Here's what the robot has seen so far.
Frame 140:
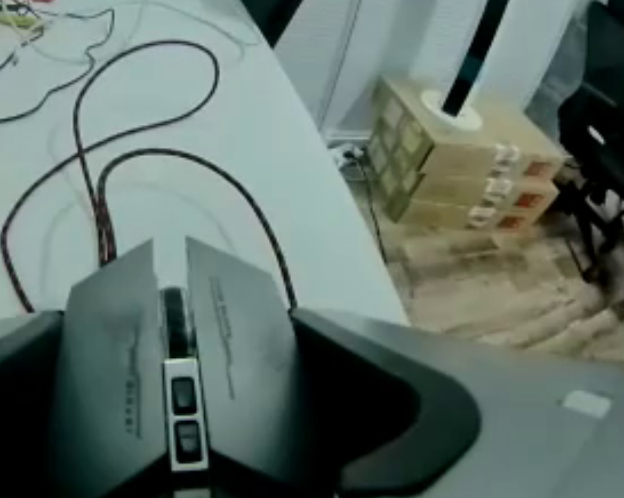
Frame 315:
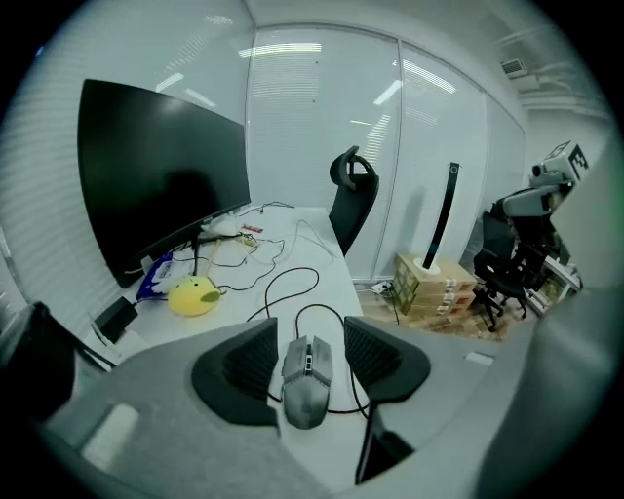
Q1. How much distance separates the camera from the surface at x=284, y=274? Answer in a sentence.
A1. Its depth is about 0.373 meters.

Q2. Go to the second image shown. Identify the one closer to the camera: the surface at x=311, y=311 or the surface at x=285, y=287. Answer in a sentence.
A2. The surface at x=311, y=311 is the nearer one.

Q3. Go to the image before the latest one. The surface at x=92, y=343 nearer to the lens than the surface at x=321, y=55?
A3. Yes.

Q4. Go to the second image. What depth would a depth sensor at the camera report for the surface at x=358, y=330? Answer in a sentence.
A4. It's about 0.093 meters away.

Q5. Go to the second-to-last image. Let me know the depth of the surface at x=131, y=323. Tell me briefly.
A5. Maybe 0.095 meters.

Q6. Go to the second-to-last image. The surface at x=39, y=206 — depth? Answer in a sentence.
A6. It's 0.160 meters away.

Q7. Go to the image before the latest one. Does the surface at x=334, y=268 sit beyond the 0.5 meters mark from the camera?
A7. No.

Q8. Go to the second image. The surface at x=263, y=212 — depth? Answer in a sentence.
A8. It's 0.913 meters away.

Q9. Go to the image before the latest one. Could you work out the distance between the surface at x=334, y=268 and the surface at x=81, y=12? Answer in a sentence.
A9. The distance is about 0.471 meters.

